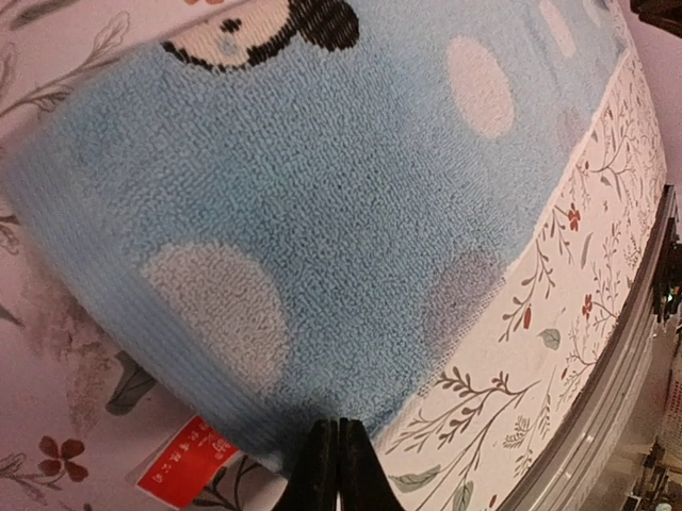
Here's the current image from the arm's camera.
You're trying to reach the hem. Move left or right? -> left
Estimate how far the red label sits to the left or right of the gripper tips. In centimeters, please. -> left 4.2 cm
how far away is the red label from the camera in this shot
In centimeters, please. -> 7.9 cm
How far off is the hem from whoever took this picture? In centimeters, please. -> 8.8 cm
